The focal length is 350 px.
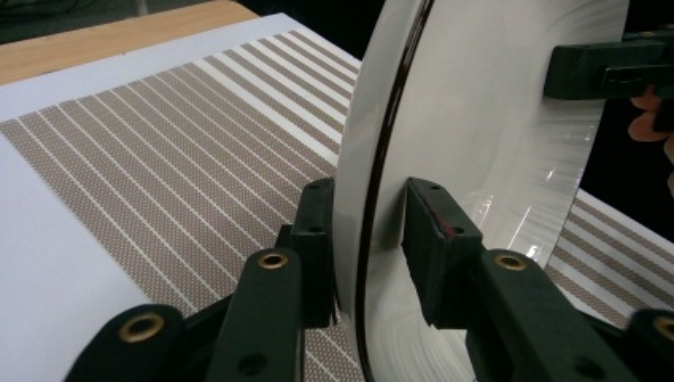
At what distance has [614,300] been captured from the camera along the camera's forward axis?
231 mm

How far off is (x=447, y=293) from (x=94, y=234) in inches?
8.16

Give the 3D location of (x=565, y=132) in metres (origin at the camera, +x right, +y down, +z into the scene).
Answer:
(0.126, -0.032, 0.188)

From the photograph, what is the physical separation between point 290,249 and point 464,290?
1.49 inches

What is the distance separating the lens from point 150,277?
0.19m

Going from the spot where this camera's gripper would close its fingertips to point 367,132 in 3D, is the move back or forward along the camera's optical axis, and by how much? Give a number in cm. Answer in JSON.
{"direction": "back", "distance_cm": 3.9}

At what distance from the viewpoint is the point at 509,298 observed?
0.191ft

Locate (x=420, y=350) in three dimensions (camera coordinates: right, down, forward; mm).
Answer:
(29, 54, 115)

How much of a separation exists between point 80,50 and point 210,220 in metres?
0.24

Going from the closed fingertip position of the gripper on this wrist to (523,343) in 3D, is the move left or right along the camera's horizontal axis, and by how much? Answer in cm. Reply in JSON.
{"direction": "right", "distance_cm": 1.7}

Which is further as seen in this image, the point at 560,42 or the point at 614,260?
the point at 614,260

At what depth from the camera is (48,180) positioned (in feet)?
0.71

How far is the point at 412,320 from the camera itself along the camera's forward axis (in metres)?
0.11

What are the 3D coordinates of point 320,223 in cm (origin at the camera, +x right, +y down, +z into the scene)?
(-0.4, 0.8, 8.2)

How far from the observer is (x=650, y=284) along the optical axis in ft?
0.81

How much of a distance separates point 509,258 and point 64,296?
0.21 m

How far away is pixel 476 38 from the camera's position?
0.11 m

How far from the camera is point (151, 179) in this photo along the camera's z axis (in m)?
0.23

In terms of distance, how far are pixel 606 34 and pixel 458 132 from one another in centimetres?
9.2

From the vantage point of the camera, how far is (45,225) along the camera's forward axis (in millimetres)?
197

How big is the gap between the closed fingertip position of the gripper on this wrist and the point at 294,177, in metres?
0.15

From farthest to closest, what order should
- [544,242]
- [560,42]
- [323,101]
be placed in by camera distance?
[323,101]
[544,242]
[560,42]

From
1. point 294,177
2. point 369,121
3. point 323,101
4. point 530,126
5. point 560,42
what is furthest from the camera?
point 323,101

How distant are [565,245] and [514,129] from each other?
137 millimetres

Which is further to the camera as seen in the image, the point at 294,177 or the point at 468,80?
the point at 294,177

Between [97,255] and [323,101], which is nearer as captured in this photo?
[97,255]

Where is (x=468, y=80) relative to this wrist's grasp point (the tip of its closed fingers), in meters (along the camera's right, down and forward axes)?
(0.035, -0.045, 0.006)
